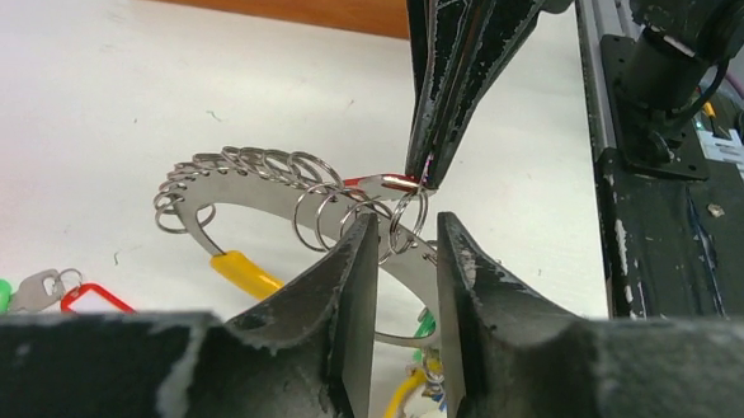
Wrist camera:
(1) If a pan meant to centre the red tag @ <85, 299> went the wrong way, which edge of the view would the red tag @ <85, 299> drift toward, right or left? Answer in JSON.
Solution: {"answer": "left"}
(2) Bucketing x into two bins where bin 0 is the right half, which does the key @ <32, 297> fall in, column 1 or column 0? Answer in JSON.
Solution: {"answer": "column 1"}
